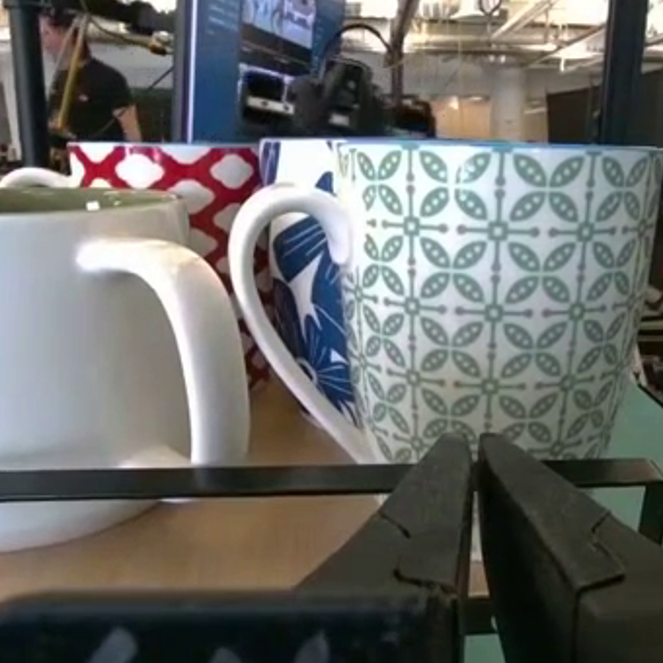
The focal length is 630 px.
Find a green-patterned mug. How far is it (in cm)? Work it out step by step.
Pixel: (490, 307)
Endpoints: (237, 295), (640, 309)
Size in pixels = sqrt((640 - 237)^2 + (309 - 295)^2) = 403 px
Physical size: about 9.9 cm
Depth = focal length * physical size / size in pixels = 630 * 9.9 / 403 = 15.5 cm
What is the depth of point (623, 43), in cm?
72.3
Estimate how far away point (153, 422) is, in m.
0.172
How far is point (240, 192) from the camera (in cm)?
23.1
